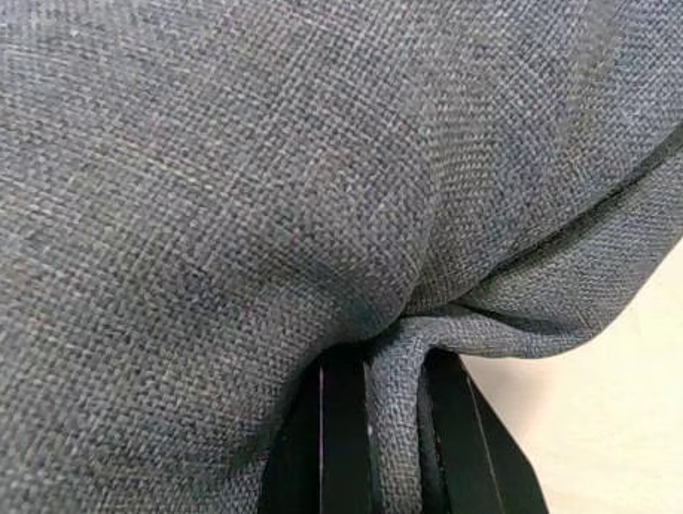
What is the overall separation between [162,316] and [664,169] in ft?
0.267

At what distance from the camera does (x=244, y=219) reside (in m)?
0.063

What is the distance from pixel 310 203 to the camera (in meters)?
0.065

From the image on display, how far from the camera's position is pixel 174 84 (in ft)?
0.208

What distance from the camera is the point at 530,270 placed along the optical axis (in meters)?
0.098

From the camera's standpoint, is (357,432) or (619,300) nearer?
(357,432)

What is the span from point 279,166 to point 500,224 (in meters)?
0.037

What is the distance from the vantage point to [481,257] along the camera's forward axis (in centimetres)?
8.9

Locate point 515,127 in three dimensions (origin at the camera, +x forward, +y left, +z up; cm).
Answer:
(7.7, -2.2, 1.6)

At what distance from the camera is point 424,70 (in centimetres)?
6.8

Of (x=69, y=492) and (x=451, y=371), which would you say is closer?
(x=69, y=492)

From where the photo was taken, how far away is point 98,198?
6.1cm

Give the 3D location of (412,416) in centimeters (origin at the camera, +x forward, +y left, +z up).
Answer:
(8.0, -0.9, -2.1)

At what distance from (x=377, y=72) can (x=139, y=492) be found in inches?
2.10

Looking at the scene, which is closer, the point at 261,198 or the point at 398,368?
the point at 261,198

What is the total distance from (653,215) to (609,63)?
30 mm

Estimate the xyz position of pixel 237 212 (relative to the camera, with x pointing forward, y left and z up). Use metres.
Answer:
(0.063, 0.011, 0.005)

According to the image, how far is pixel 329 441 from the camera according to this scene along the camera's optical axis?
0.072 meters

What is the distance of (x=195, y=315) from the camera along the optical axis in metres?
0.065

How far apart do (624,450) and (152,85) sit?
201 mm
